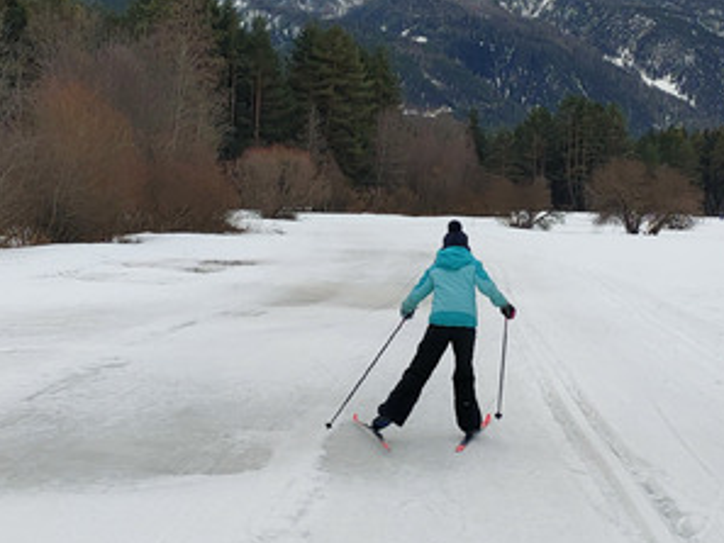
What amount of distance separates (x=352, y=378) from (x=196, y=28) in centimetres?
4477

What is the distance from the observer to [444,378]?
9389mm

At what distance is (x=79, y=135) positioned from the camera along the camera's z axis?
2784 centimetres

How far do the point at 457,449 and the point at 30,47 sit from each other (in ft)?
153

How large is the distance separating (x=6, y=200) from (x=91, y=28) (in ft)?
94.8

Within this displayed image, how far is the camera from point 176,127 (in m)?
42.2

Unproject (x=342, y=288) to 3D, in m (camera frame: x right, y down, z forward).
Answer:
(-0.36, 0.31, 17.75)

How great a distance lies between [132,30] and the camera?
60.9 metres

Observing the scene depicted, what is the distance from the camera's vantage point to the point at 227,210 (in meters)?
38.4

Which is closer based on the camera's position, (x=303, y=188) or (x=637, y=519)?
(x=637, y=519)

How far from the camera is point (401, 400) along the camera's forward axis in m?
6.89

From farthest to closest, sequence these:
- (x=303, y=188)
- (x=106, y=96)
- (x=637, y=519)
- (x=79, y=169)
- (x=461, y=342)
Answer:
(x=303, y=188) → (x=106, y=96) → (x=79, y=169) → (x=461, y=342) → (x=637, y=519)

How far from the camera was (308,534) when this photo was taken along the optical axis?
4.82 meters

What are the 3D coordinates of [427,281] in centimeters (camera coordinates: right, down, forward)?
(53, 7, 717)

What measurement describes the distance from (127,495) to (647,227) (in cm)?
4840

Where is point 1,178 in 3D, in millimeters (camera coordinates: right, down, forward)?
(-9478, -2475, 24340)

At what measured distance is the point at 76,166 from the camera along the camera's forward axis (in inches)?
1094

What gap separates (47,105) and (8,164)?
148 inches

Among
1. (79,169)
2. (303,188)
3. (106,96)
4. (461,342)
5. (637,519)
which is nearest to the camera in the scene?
(637,519)

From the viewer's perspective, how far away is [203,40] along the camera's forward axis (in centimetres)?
5143

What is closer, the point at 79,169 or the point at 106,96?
the point at 79,169

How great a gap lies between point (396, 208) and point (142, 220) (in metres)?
44.4

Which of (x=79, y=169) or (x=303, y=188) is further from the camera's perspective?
(x=303, y=188)
